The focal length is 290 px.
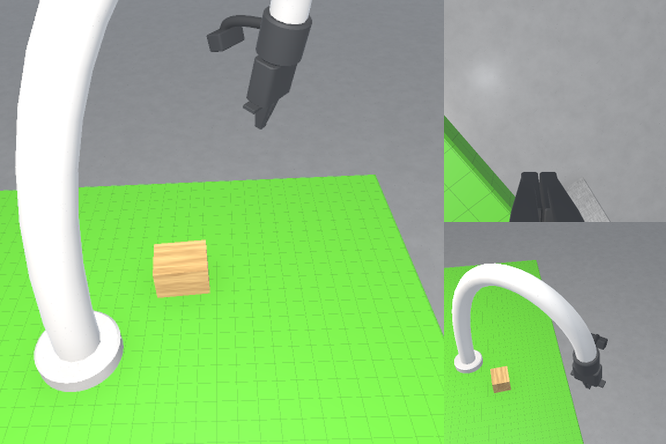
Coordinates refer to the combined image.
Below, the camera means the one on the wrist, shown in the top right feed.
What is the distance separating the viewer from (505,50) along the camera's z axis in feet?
3.041

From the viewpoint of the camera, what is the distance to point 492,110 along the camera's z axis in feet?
3.114

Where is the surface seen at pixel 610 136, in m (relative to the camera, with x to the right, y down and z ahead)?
(0.184, 0.087, 1.018)

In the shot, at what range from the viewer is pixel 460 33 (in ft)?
2.952

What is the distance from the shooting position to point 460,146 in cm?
18.8

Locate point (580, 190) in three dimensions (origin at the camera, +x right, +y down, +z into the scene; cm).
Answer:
(8.3, 25.8, 95.3)

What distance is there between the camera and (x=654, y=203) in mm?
1079

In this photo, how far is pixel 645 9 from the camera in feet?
3.180

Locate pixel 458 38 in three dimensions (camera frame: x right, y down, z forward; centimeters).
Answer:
(-30.2, -22.7, 90.1)

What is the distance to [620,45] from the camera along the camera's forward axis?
3.200ft

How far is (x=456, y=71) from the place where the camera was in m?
0.915

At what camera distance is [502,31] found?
917mm
